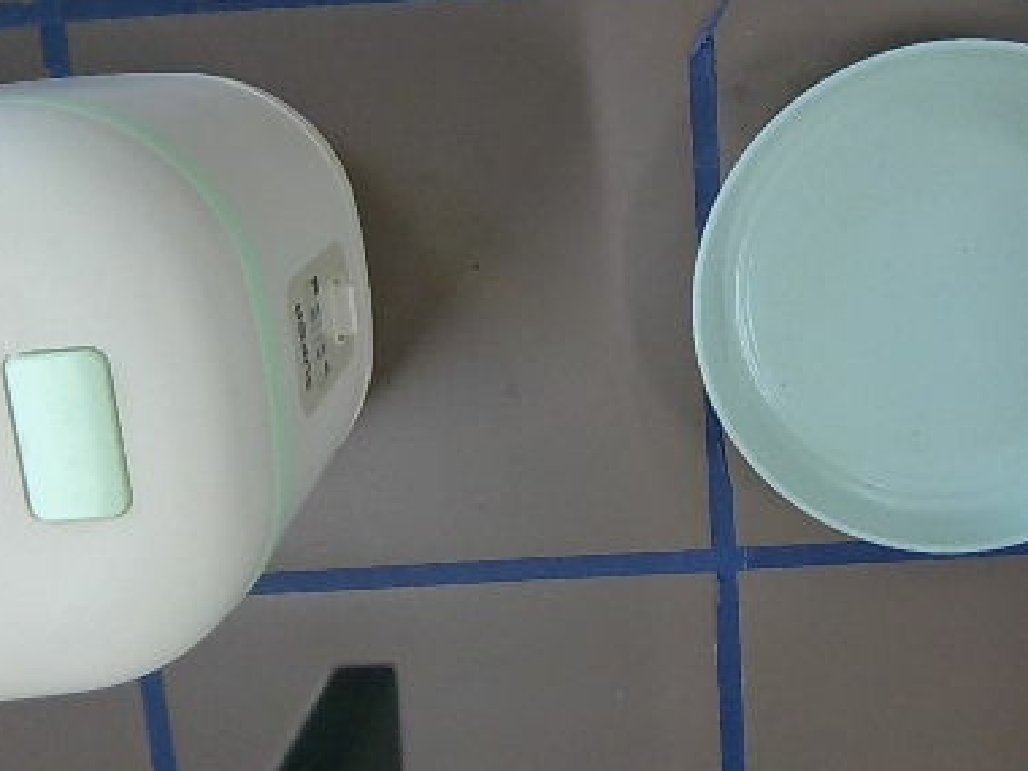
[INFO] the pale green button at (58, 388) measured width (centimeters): 2.5
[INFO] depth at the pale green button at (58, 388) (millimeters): 308
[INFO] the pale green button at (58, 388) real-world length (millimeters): 44
